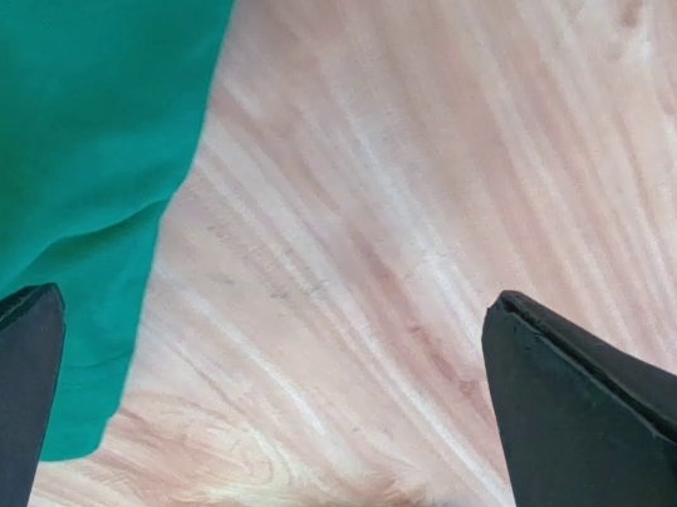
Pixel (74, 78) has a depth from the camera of 7 inches.
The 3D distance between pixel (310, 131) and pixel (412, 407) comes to 6 inches.
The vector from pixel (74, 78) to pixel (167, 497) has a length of 7 inches.
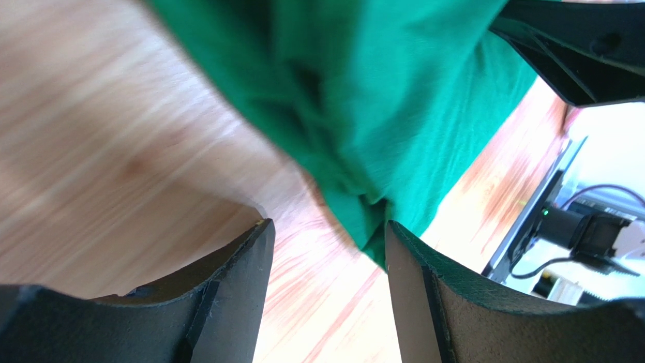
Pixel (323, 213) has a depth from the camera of 7 inches.
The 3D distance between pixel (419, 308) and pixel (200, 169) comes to 3 inches.
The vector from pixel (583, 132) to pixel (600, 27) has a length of 20 inches.
